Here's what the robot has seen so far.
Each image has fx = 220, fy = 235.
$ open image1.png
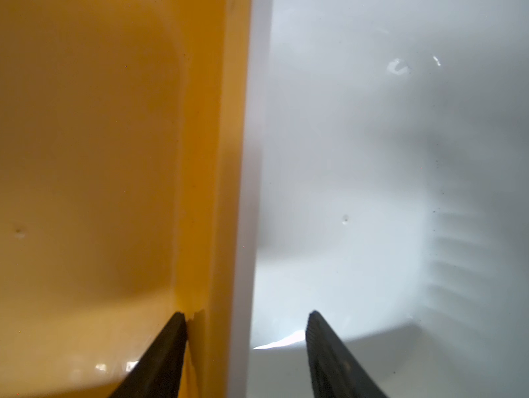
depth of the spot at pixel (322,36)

12.2 centimeters

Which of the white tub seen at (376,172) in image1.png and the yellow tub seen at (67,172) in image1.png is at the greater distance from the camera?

the white tub

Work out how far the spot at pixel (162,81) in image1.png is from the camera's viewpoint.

9.9 centimeters

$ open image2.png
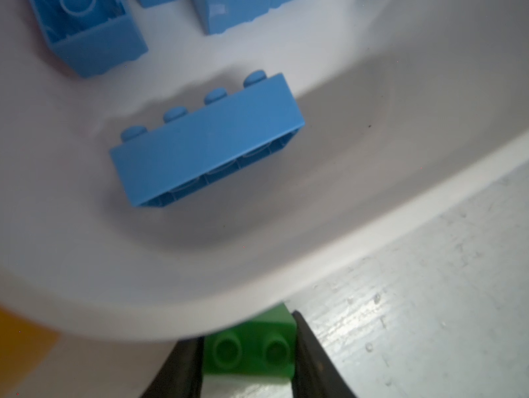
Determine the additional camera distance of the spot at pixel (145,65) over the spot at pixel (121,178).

3.1 centimeters

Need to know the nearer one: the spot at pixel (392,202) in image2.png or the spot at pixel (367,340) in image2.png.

the spot at pixel (392,202) in image2.png

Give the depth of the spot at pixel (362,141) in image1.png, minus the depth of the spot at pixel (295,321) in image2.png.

5.1 centimeters

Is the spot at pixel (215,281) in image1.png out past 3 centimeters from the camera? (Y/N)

Y

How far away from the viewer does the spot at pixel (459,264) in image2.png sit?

12.4 centimeters

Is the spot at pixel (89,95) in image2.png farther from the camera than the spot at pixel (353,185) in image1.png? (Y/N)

N

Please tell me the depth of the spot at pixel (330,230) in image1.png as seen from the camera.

13.7 centimeters

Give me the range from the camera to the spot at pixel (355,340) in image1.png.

14.7 centimeters

